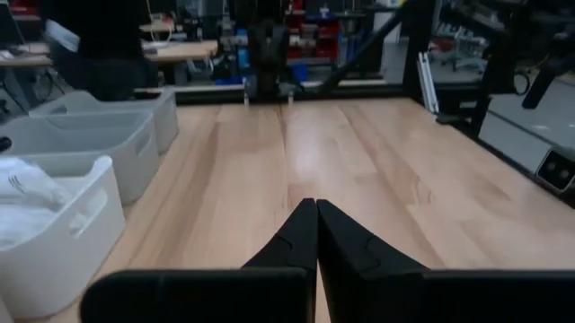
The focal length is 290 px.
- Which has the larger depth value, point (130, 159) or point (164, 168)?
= point (164, 168)
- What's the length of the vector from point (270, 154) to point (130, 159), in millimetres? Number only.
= 206
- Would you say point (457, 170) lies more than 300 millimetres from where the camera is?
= Yep.
